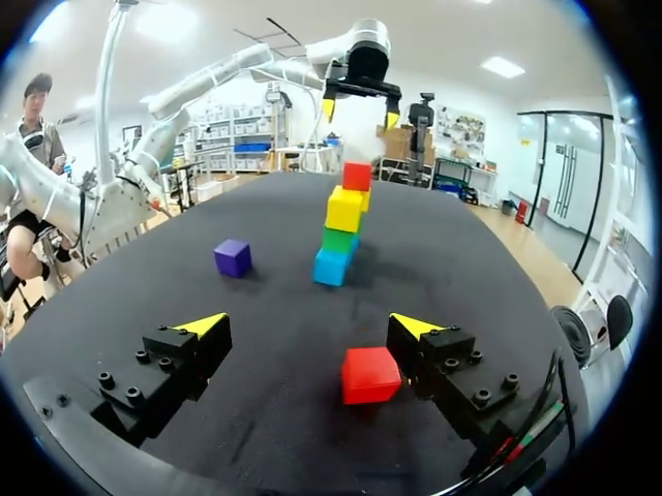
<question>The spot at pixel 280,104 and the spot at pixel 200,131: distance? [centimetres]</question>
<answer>They're about 172.0cm apart.</answer>
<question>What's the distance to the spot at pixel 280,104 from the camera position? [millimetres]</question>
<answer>Roughly 3844mm.</answer>
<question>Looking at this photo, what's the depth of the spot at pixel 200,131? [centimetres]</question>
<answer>About 323.5cm.</answer>
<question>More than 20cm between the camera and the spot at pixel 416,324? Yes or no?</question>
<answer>No.</answer>
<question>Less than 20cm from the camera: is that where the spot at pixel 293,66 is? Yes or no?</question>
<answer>No.</answer>
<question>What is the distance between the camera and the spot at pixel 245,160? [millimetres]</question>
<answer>It's about 4564mm away.</answer>
